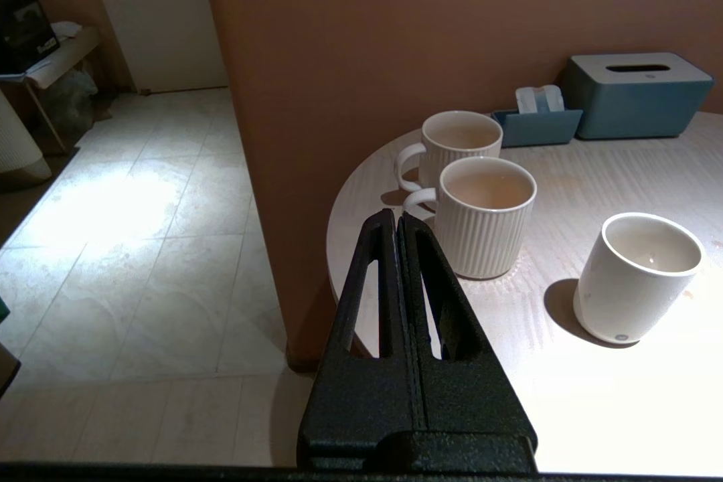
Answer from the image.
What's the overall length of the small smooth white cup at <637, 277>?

~12.0 centimeters.

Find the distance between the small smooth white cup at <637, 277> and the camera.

~32.9 centimeters.

